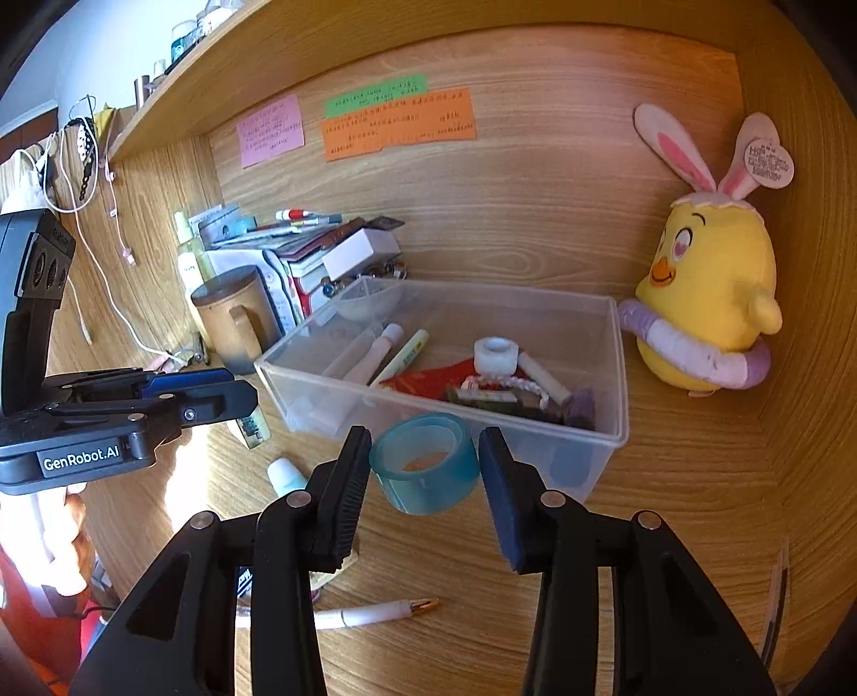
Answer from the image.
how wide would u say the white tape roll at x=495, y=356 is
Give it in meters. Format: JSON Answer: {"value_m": 0.039}
